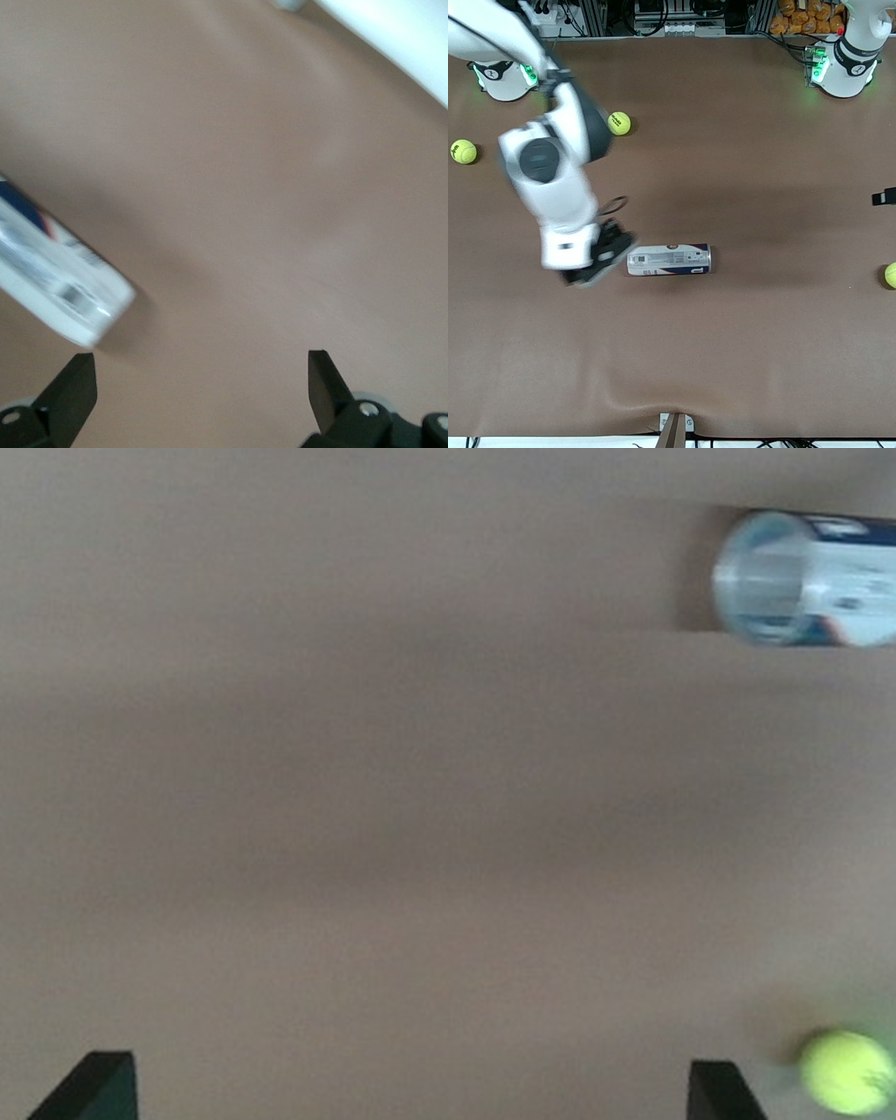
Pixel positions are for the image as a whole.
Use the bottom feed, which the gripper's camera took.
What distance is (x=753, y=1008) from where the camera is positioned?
2.474 feet

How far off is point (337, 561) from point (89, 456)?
0.121 m

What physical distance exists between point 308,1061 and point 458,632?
0.289 m

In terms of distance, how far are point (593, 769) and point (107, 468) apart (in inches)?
12.72

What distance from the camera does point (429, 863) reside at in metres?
0.564

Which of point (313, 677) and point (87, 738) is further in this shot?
point (313, 677)

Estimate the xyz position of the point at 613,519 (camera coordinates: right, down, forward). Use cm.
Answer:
(9.1, -14.6, 50.7)

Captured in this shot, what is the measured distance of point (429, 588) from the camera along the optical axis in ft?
1.588

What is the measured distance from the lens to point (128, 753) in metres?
0.463

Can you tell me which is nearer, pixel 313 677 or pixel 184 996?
pixel 313 677

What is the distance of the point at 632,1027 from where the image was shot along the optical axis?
705 mm

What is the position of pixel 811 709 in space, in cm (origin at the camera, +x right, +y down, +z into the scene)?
(24.8, -5.1, 62.9)

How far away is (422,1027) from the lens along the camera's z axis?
0.621m

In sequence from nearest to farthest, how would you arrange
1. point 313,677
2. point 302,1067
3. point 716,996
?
point 313,677
point 302,1067
point 716,996

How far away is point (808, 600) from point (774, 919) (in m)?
0.303

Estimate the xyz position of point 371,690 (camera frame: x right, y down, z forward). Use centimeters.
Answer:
(-4.0, -5.0, 49.8)

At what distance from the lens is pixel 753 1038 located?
773 millimetres

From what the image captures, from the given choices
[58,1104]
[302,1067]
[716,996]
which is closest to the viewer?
[58,1104]

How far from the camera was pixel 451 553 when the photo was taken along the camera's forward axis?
0.480m

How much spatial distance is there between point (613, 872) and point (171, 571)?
345 mm

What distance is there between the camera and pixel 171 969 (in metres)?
0.529

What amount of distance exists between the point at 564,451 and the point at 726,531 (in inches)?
4.80

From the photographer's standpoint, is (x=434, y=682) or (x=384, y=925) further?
(x=384, y=925)
